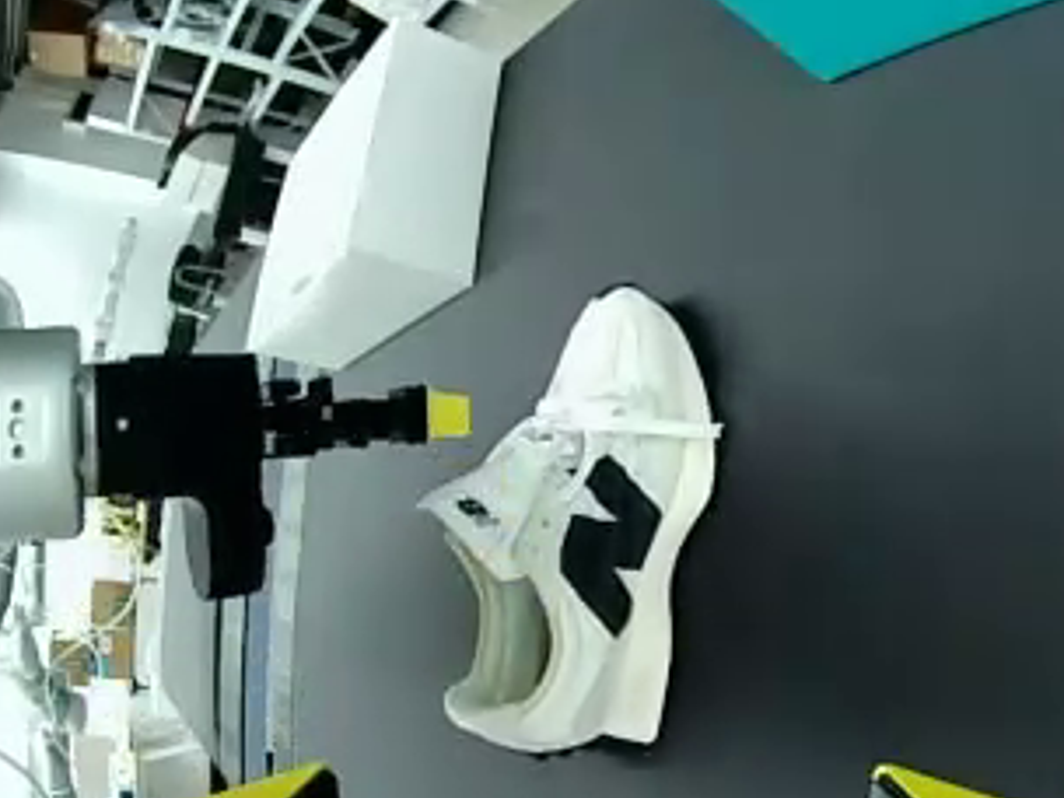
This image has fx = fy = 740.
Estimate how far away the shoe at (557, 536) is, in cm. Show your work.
Physical size ≈ 28.0 cm
Edges: (511, 748), (612, 290)
Size in pixels = √((612 - 511)² + (748 - 290)²) = 469 px
Distance = focal length · physical size / size in pixels = 740 · 28.0 / 469 = 44.2 cm
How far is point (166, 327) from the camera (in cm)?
393.7
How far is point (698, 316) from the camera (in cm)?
46.0
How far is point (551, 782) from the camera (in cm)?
52.0
